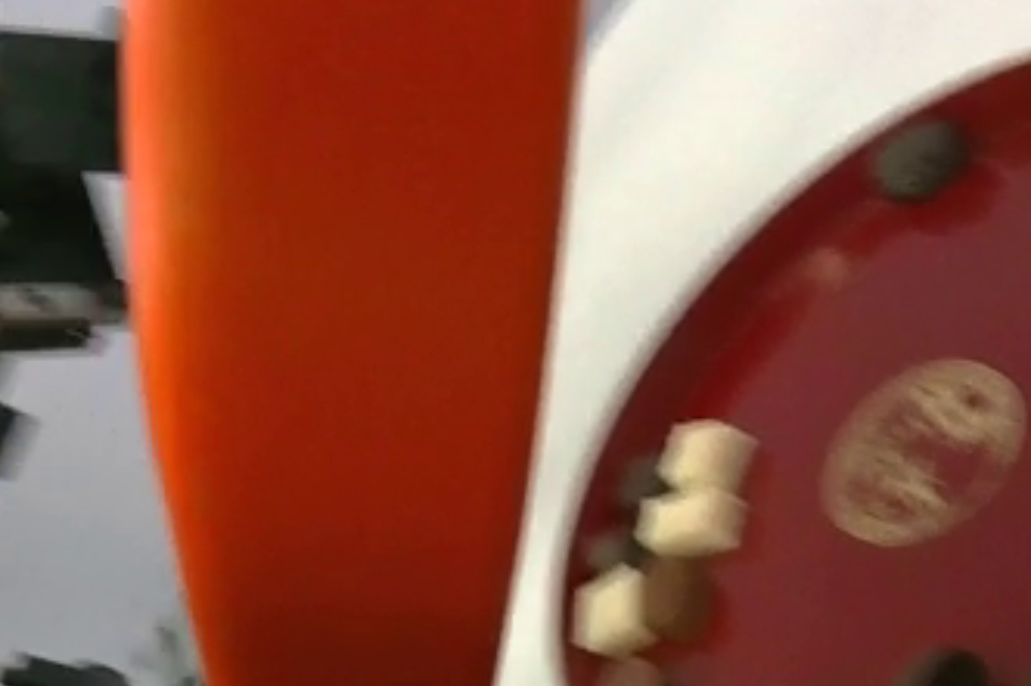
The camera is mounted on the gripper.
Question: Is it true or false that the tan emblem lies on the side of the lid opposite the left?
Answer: true

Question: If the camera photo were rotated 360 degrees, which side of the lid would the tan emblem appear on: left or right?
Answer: right

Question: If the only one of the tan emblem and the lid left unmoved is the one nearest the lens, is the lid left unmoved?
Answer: yes

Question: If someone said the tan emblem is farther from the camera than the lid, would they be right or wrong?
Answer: right

